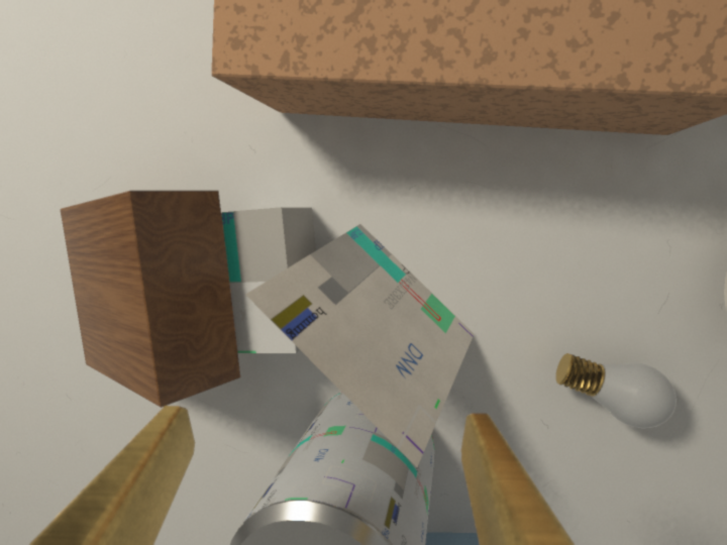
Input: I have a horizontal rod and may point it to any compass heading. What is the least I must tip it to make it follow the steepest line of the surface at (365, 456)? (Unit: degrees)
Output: 90 degrees
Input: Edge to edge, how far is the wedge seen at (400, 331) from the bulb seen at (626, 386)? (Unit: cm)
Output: 4cm
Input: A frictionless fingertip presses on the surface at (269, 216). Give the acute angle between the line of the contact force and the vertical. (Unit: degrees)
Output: 0 degrees
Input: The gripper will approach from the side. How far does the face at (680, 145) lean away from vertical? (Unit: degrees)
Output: 90 degrees
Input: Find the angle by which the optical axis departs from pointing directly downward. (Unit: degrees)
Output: 15 degrees
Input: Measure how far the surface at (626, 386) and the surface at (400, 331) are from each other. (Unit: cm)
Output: 11cm
